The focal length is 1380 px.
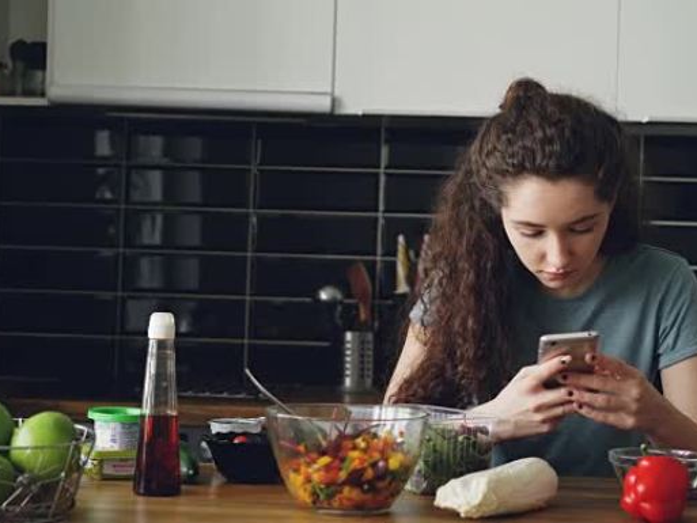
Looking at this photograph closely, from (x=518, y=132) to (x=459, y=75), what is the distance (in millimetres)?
1045

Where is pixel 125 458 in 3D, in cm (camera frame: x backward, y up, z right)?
(-177, -25, -28)

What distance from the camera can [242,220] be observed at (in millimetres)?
3410

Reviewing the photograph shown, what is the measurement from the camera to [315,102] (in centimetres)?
304

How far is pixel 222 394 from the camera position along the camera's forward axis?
297cm

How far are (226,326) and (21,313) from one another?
0.51m

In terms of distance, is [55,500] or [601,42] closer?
[55,500]

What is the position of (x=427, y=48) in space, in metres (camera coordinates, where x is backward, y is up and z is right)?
(-3.04, 0.47, 0.17)

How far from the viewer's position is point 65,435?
1.50m

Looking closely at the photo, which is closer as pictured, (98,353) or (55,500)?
(55,500)

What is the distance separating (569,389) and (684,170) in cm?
162

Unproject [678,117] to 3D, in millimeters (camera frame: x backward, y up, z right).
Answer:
(-3012, 315, 723)

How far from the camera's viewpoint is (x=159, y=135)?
11.2 feet

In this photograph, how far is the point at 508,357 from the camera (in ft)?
7.11

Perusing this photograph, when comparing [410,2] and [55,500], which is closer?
[55,500]

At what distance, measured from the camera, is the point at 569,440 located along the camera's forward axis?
215 centimetres

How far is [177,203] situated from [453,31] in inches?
32.8

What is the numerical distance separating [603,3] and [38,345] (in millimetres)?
1587

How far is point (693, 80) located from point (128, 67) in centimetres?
124

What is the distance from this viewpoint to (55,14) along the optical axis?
10.2ft

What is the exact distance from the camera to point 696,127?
310 cm
